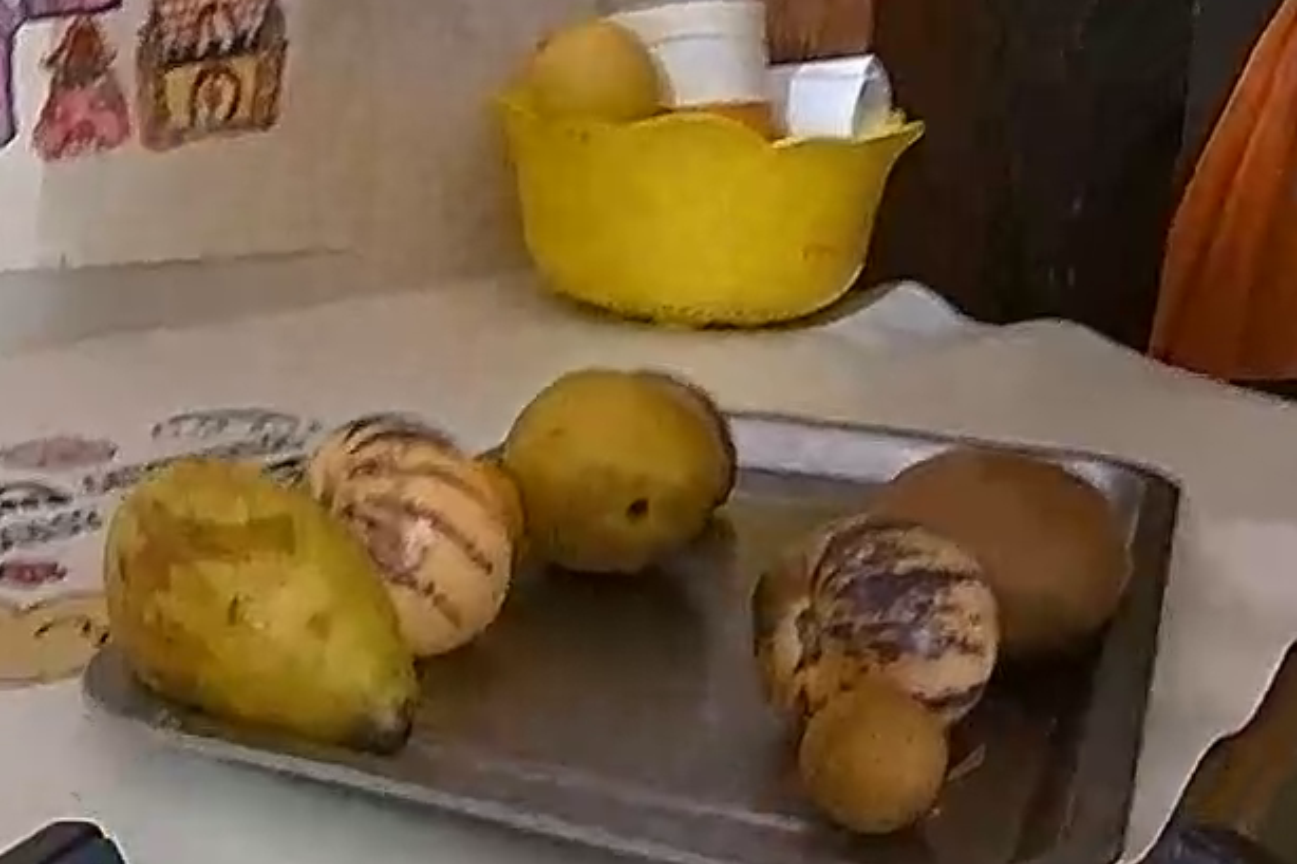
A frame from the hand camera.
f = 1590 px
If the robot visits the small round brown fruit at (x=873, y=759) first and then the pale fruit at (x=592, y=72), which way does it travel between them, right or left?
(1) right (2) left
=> (2)
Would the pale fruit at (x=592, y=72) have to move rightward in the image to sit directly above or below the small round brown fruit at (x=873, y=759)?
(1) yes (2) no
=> (1)
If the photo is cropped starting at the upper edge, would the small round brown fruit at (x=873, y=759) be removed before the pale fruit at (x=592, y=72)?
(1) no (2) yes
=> (1)
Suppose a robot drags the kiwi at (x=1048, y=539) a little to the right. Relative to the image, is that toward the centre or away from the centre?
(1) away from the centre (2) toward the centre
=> (1)
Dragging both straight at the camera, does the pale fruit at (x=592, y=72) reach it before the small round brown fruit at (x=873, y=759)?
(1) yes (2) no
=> (2)
